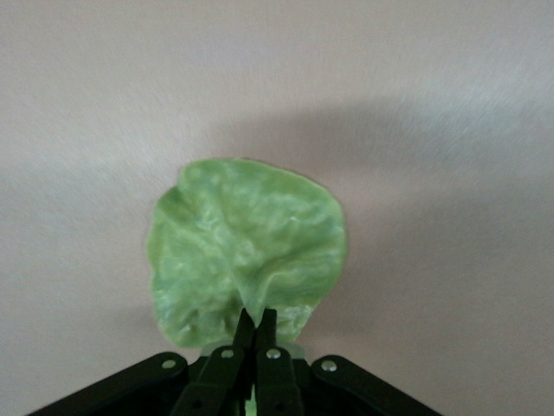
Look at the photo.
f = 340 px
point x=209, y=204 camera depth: 15.1 cm
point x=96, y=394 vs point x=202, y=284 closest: point x=96, y=394
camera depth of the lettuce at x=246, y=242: 15.1 cm
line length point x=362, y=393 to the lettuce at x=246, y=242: 7.8 cm
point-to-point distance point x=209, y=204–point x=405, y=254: 9.9 cm
